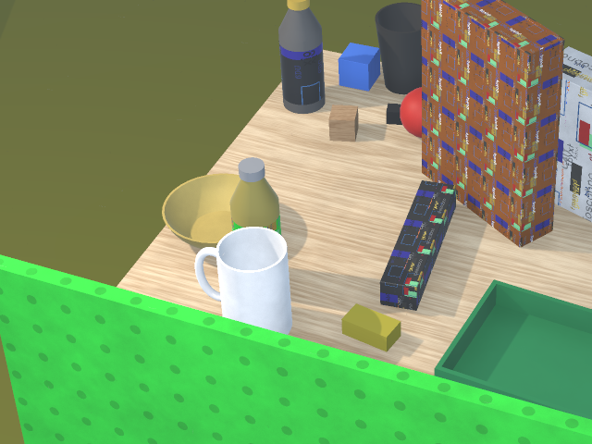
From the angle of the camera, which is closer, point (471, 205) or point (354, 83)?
point (471, 205)

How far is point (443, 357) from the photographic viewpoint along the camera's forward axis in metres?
1.807

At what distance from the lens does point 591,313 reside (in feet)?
6.075

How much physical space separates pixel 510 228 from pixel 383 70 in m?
0.371

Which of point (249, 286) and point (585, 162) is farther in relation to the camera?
point (585, 162)

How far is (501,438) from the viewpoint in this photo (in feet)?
5.037

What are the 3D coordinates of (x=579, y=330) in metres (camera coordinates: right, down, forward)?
(0.325, 0.124, 1.876)

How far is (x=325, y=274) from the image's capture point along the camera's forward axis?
198.0cm

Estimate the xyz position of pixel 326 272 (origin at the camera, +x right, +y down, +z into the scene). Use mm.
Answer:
(36, 61, 1982)

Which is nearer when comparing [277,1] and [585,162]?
[585,162]

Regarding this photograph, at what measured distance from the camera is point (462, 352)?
1.854 m

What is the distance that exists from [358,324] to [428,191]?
0.799 feet

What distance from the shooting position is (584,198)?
2.018 m

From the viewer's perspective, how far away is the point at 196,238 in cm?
203.9

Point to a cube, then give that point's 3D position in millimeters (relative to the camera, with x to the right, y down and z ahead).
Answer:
(343, 123), at (63, -131, 2170)

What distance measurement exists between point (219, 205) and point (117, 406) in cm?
39.6

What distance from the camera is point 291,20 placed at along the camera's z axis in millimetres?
2166

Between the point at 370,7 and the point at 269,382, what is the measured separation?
2.525 metres
